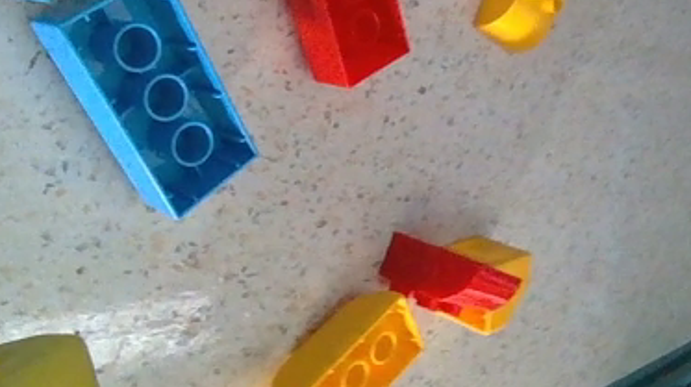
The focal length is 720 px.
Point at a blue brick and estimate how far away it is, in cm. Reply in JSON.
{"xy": [121, 39], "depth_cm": 19.3}
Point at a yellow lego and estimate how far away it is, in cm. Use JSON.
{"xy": [338, 373], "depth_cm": 26.4}
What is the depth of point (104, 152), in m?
0.209
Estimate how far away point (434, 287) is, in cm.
28.4
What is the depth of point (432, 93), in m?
0.310
